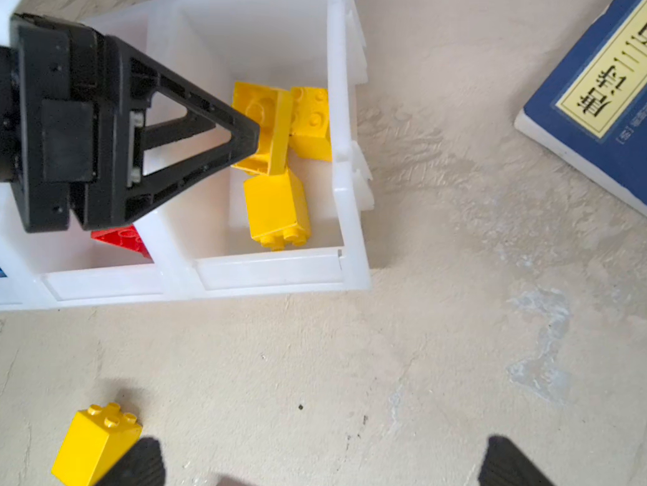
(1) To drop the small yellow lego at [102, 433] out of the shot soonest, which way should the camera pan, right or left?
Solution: right
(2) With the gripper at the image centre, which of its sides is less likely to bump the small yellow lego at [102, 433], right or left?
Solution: right
